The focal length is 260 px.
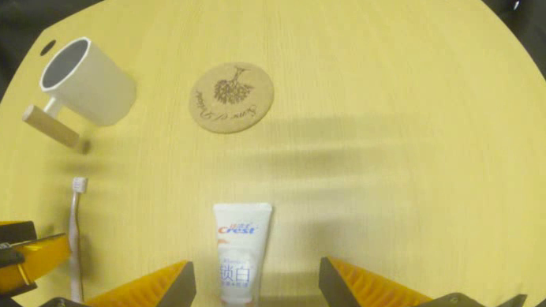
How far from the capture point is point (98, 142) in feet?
0.929

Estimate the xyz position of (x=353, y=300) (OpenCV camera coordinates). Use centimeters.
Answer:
(4.0, 7.9, 9.7)

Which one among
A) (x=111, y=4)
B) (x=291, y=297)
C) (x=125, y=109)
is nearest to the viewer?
(x=291, y=297)

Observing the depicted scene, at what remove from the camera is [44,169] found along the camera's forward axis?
28.3 cm

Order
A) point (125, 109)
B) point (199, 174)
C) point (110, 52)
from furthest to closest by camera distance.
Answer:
1. point (110, 52)
2. point (125, 109)
3. point (199, 174)

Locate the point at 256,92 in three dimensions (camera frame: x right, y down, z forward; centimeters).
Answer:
(-1.8, -7.7, 27.5)

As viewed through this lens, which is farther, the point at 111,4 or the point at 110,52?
the point at 111,4

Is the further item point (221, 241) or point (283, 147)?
point (283, 147)

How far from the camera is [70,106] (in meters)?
0.223

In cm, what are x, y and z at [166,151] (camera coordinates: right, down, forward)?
(-11.9, -0.2, 26.4)

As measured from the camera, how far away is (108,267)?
21.7 centimetres

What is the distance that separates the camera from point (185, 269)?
13.3 centimetres

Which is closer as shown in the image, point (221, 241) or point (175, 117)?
point (221, 241)

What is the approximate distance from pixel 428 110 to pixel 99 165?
407mm

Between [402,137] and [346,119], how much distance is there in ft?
0.208

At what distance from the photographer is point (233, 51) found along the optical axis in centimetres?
31.2

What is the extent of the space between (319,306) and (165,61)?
1.284 ft

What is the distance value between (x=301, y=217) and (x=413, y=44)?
1.003 ft

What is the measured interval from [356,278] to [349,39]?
31.7cm

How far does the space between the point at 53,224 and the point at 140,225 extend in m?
0.172

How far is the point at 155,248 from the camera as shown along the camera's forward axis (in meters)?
0.223

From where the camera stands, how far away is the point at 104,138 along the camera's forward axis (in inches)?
11.19

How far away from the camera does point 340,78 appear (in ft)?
0.909
